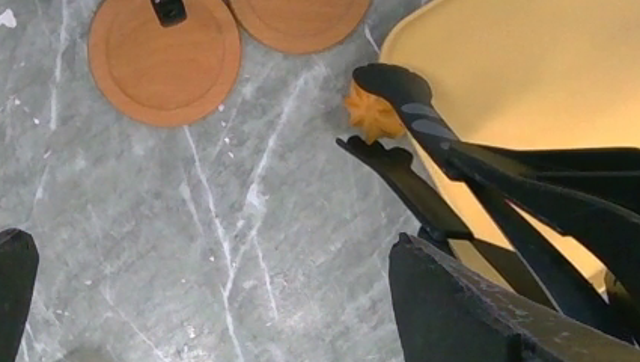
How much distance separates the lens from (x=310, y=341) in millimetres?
433

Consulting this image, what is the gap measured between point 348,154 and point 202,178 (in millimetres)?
93

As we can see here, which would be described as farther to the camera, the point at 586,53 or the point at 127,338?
the point at 586,53

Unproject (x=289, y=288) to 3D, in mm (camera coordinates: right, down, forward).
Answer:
(-21, 69, 423)

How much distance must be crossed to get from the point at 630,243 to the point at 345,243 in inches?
8.73

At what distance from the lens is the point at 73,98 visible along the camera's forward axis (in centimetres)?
37.4

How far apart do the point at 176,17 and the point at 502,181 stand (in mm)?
171

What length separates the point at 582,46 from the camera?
1.424 ft

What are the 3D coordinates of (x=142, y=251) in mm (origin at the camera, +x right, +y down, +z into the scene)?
(-112, 44, 399)

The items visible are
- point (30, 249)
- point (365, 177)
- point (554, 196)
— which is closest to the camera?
point (30, 249)

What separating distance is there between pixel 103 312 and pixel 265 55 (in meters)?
0.191

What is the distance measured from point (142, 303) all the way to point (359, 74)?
195 millimetres

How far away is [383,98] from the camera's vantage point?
359 mm

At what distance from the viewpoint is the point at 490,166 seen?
0.915 ft

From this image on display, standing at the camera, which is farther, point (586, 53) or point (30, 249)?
point (586, 53)

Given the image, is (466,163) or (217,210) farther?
(217,210)

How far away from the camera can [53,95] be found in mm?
371

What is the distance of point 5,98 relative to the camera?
0.366 m

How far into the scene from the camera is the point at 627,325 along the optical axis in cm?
23.2

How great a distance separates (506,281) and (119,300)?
242 mm

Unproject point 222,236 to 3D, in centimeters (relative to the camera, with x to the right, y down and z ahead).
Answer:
(-6.3, 3.5, 40.8)

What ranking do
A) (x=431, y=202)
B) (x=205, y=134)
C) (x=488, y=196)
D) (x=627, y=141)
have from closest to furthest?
(x=488, y=196)
(x=431, y=202)
(x=205, y=134)
(x=627, y=141)

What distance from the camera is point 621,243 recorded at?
22.5 centimetres
